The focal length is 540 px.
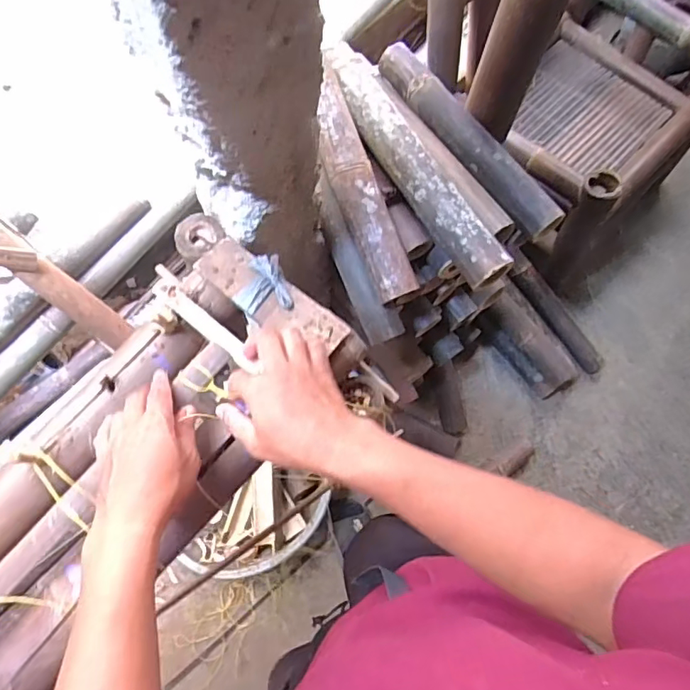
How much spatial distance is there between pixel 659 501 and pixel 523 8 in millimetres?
1285

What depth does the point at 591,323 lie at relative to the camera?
1.619 m

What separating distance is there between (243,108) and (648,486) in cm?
145.9

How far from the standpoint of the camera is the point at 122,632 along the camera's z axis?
365 millimetres

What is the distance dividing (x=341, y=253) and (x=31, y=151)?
2.603 feet

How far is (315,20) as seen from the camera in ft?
1.830

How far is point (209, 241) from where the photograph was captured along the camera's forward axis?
64.6 cm

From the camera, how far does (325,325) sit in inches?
21.74

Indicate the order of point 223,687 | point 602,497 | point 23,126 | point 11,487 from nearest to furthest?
1. point 11,487
2. point 23,126
3. point 223,687
4. point 602,497

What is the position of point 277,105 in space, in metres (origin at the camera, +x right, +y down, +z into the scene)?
(-0.077, -0.276, 0.616)

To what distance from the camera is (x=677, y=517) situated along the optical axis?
1449mm

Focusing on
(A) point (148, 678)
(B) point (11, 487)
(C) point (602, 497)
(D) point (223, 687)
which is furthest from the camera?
(C) point (602, 497)

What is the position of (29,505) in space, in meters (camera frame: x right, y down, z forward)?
(-0.314, 0.160, 0.532)

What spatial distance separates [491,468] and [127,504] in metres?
1.152

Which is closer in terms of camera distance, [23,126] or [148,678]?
[148,678]

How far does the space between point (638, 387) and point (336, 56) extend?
125.5 centimetres

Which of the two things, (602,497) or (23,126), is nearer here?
(23,126)

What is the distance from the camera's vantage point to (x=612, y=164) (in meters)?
1.380

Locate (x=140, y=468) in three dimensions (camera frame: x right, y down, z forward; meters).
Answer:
(-0.163, 0.099, 0.426)

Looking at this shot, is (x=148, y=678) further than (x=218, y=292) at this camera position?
No

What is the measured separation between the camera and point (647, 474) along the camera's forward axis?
1487 millimetres

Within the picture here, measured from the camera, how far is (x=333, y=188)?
931 millimetres

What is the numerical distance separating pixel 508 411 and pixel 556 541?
115.3 cm
